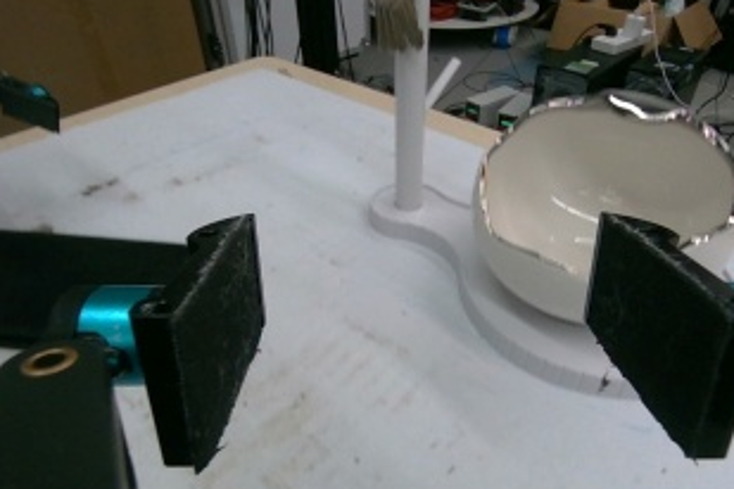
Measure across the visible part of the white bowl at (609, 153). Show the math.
True size: about 13.0 cm
Edge pixels: (477, 242), (731, 154)
Size in pixels = sqrt((731 - 477)^2 + (242 - 154)^2) = 269 px
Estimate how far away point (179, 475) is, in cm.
24.1
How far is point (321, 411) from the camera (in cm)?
26.6
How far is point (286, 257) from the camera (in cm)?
36.4
